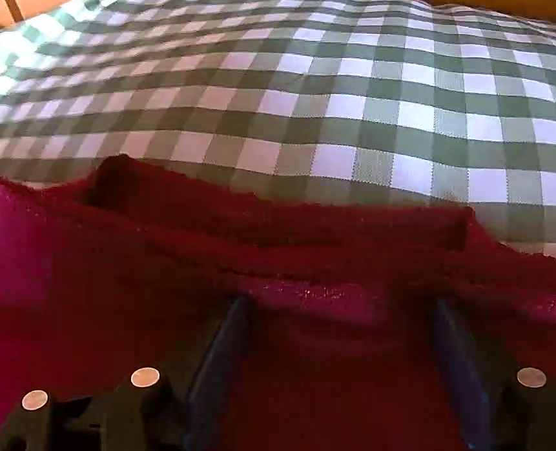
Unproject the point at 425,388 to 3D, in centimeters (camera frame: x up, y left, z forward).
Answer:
(-4.3, -3.7, 9.3)

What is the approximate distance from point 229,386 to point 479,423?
64mm

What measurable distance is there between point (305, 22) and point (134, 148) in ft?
0.392

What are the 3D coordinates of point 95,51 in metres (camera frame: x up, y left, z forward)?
(0.117, 0.131, 0.239)

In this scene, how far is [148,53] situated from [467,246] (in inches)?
8.18

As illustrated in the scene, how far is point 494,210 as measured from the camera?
12.3cm

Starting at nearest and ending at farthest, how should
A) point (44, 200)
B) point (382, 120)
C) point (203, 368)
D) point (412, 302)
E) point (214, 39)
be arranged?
point (203, 368) → point (412, 302) → point (44, 200) → point (382, 120) → point (214, 39)

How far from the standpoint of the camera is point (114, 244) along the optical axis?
12.0 cm

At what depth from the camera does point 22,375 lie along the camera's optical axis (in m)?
0.110

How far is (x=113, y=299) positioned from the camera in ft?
0.386

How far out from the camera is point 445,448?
0.269ft

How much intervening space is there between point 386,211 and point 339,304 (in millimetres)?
37

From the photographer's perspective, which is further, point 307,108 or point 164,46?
point 164,46

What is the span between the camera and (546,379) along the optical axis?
2.54 inches

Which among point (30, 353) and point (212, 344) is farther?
point (30, 353)

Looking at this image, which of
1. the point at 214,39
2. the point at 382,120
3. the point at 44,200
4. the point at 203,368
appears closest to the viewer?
the point at 203,368

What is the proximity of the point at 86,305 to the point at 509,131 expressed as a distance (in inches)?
6.65

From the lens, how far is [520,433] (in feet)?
0.184

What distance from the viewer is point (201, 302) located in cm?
11.4

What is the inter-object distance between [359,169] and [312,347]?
0.067m

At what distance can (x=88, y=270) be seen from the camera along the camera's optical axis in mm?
120

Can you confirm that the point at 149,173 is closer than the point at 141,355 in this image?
No

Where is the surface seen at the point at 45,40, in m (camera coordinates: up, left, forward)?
(0.146, 0.199, 0.264)
